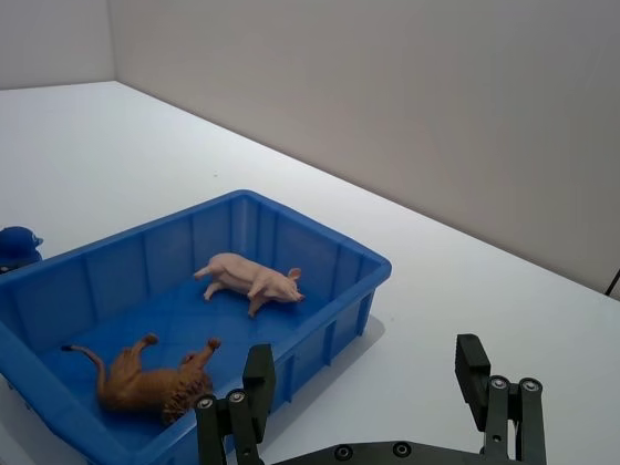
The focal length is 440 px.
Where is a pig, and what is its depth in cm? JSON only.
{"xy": [251, 277], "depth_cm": 38.8}
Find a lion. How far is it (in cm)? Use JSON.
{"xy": [151, 384], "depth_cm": 27.9}
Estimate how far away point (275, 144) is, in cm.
72.3
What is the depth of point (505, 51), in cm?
48.0
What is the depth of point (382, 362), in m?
0.364
